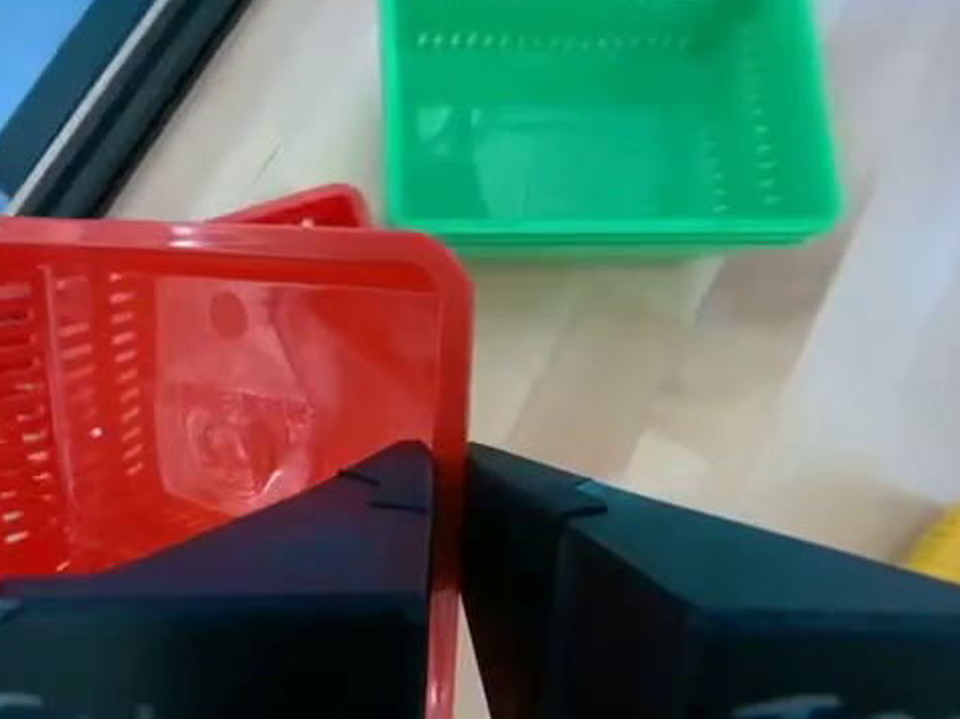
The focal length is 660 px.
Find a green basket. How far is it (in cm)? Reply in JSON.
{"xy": [608, 120], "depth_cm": 29.6}
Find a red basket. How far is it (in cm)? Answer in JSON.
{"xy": [90, 383], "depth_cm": 16.2}
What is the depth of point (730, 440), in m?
0.28
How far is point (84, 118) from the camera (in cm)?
28.0
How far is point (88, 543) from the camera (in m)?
0.17
